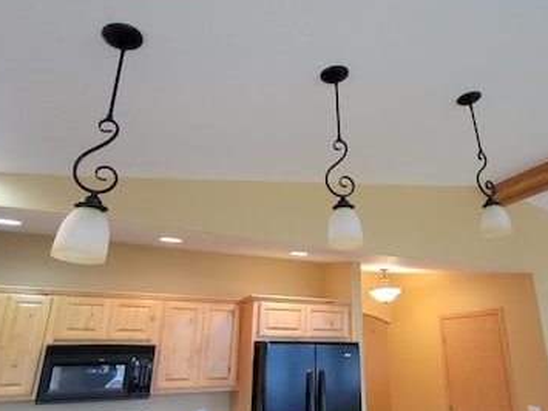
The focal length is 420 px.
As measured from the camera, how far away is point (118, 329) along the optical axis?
3.45 meters

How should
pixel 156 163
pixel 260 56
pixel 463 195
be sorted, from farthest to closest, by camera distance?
pixel 463 195 → pixel 156 163 → pixel 260 56

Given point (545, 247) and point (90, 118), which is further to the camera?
point (545, 247)

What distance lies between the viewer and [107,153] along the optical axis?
8.09 ft

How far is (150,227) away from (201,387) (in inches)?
59.5

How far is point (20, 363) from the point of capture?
319cm

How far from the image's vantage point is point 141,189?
112 inches

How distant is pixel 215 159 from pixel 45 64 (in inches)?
45.1

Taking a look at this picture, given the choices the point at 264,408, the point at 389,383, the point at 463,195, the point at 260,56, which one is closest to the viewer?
the point at 260,56

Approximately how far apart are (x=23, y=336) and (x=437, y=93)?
126 inches

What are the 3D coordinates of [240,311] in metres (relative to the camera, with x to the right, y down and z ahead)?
(-0.28, 0.95, 3.85)

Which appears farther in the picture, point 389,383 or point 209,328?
point 389,383

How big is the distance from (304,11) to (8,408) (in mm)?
3458

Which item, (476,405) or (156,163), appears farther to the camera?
(476,405)

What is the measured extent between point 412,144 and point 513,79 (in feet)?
2.57

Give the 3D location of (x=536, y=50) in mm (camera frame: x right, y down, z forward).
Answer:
(1265, -747, 1897)

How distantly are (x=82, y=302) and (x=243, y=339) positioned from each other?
1289 millimetres

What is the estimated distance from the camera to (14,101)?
1.89 meters

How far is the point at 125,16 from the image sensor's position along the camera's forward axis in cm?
147

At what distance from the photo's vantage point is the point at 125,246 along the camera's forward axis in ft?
12.7

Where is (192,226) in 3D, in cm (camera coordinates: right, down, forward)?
(-52, 14, 290)

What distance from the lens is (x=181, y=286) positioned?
12.9 ft

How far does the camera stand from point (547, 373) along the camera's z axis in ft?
11.9
